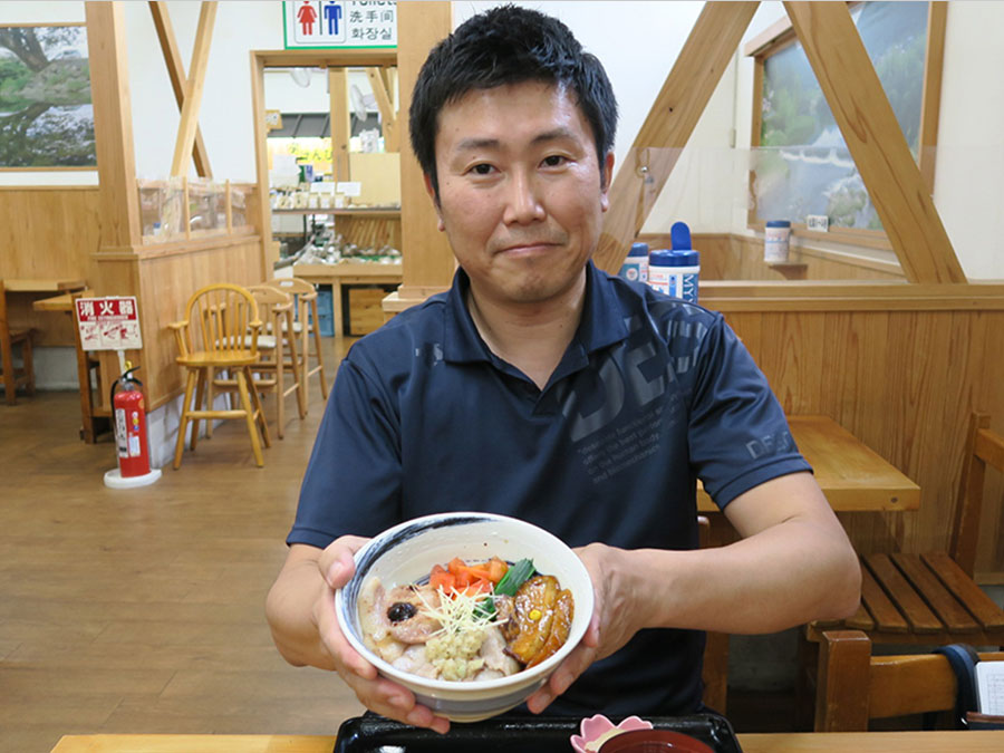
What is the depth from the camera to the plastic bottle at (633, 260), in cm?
239.6
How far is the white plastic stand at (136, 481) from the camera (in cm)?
422.3
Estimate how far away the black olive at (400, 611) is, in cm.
76.8
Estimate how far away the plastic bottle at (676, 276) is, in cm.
220.1
